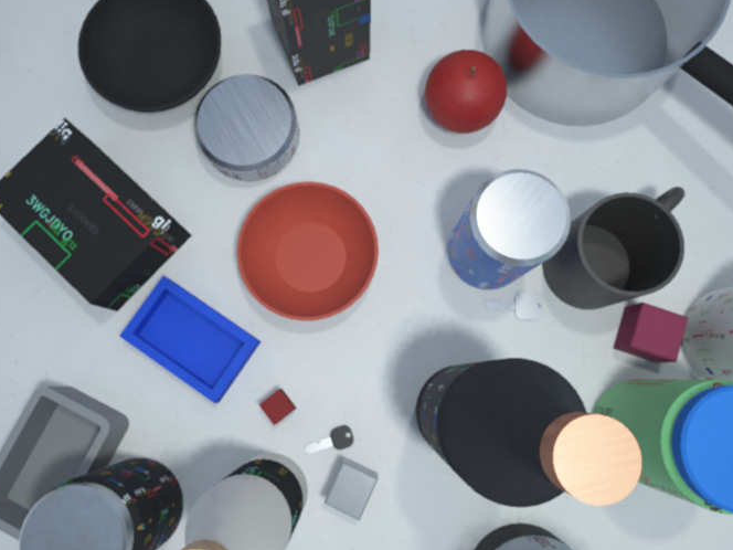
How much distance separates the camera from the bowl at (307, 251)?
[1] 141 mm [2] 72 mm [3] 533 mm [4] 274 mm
3
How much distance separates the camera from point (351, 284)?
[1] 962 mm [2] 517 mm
2
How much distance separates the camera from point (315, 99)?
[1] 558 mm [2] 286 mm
1
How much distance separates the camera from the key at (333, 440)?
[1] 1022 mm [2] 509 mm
2
